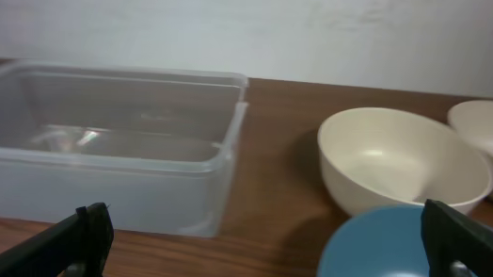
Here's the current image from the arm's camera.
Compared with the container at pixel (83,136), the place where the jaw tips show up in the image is lower.
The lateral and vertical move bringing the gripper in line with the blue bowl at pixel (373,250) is 0.09 m to the right and 0.14 m down.
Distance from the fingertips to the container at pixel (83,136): 0.42 m.
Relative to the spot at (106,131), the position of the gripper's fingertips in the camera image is lower.
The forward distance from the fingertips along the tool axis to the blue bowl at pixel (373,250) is 0.11 m.
